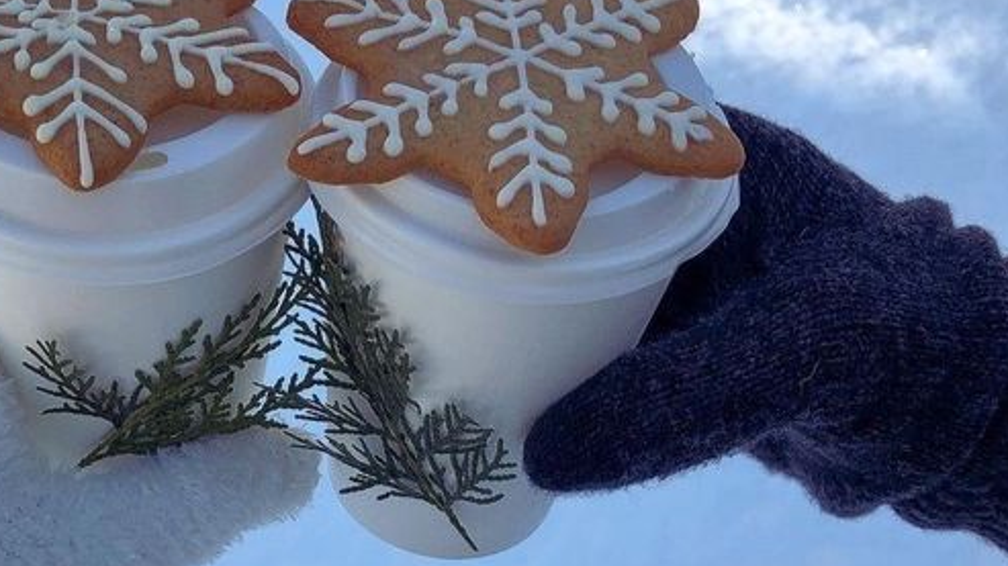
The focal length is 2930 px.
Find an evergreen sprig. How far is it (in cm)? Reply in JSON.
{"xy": [379, 393], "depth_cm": 66.7}
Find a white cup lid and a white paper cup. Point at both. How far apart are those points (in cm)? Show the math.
White cup lid: pixel (499, 268), depth ≈ 62.4 cm
White paper cup: pixel (512, 305), depth ≈ 63.0 cm
Gap in the image plane ≈ 0.8 cm
Depth gap = 63.0 - 62.4 = 0.6 cm
Straight-line distance = √(gap in the image plane² + depth gap²) = √(0.8² + 0.6²) = 1.0 cm
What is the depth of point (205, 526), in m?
0.664
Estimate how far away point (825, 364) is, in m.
0.640
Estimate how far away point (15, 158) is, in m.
0.622
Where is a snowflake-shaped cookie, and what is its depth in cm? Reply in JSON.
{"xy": [506, 84], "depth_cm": 63.7}
